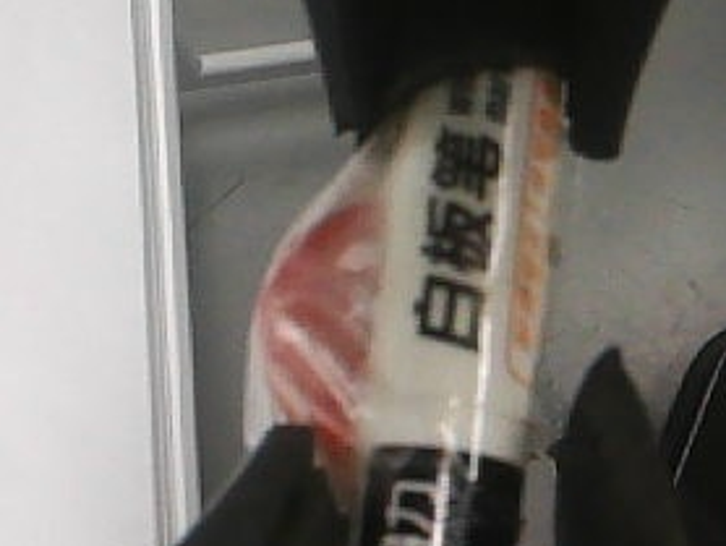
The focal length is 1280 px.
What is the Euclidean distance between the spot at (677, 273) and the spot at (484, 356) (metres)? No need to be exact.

1.05 metres or so.

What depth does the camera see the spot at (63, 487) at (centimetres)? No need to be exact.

Looks like 40 centimetres.

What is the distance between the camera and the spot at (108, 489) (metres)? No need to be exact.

Its depth is about 0.41 metres.

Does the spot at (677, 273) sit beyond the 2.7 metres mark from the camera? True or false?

False

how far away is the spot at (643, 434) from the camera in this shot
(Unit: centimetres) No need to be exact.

Depth: 11 centimetres.

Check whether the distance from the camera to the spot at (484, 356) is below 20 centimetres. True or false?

True

